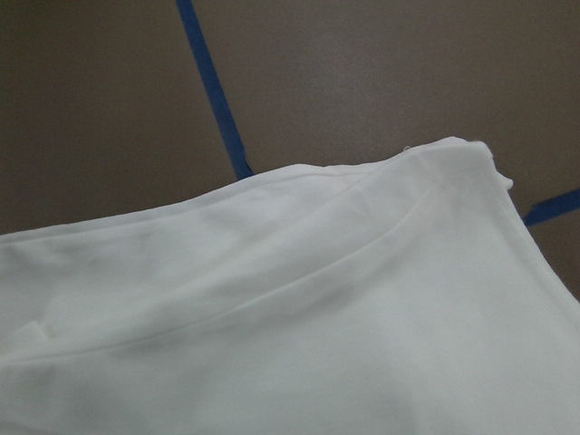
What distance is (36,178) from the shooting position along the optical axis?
23.0 cm

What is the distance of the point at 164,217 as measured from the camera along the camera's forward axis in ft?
0.713

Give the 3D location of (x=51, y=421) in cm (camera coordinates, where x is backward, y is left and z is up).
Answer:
(-18.3, 10.5, -9.0)

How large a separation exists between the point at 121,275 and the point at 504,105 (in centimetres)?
22.8

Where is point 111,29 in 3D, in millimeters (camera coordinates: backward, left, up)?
(-265, 114, 118)

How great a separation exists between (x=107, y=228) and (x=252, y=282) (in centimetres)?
8.2

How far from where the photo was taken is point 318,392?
186 millimetres

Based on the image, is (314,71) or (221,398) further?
(314,71)

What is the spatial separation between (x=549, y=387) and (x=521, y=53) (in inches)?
7.40

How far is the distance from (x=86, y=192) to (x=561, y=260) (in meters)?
0.247

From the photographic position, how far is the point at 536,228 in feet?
0.699

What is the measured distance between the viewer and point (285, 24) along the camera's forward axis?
0.263m

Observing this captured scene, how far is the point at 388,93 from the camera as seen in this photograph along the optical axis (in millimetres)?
243

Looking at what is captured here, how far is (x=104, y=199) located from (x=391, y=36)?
7.63 inches

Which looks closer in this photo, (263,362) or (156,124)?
(263,362)

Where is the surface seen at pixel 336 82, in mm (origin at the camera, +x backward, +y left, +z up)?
(-247, -27, 79)

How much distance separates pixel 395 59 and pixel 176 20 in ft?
0.459

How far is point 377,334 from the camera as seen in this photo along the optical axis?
194 mm

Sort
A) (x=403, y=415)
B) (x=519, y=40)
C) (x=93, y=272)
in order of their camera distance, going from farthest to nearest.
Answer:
(x=519, y=40) → (x=93, y=272) → (x=403, y=415)

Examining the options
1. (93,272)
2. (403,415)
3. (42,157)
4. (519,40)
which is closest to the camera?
(403,415)

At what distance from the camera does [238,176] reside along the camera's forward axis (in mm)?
227

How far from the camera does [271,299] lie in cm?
19.7

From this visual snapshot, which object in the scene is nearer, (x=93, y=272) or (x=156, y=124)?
(x=93, y=272)
